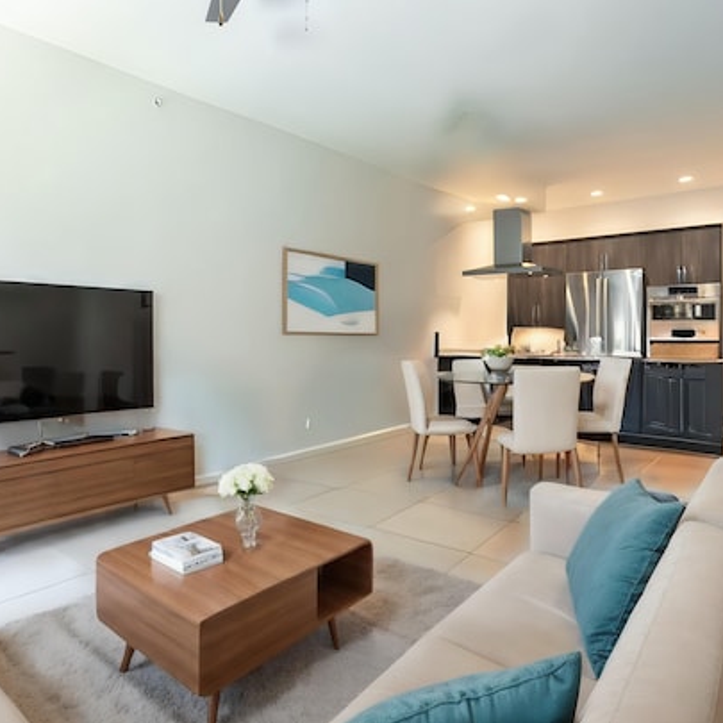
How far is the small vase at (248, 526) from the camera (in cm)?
217.4
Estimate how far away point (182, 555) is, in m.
2.013
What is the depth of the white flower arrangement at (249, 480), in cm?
214.1
